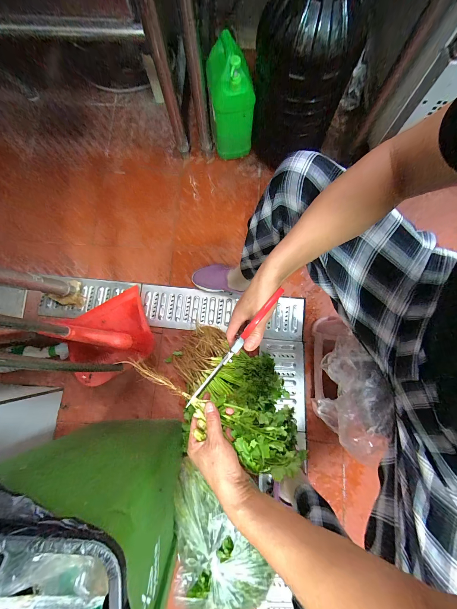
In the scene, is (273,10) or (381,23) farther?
(381,23)

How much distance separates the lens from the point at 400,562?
1.121 ft

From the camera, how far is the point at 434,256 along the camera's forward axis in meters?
0.38

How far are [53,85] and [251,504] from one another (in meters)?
1.25

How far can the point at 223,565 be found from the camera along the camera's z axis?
1.729 feet

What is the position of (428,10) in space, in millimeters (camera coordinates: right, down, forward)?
(408, -600, 484)

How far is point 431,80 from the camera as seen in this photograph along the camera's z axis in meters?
0.54

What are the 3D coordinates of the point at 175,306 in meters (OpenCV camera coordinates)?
(-0.189, 0.009, 0.841)

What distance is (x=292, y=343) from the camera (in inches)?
32.11

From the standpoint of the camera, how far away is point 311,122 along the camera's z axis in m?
0.82

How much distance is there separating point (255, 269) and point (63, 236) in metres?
0.72

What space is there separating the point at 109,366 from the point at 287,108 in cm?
94.7

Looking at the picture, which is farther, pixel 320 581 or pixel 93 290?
pixel 93 290

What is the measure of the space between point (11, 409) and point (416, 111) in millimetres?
1221

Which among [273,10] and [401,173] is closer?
[401,173]

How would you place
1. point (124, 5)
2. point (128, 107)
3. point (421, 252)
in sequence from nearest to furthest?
point (421, 252) → point (124, 5) → point (128, 107)

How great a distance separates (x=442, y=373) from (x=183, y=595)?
2.228ft

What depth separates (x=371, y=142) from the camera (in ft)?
2.54

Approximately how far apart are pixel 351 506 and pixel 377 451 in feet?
1.32

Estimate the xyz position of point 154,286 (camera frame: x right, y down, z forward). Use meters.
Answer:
(-0.268, -0.066, 0.855)

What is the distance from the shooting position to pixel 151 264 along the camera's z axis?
889 mm

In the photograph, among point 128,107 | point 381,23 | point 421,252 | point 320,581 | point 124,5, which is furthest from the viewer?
point 128,107

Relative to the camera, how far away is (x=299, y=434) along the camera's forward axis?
75.8 cm
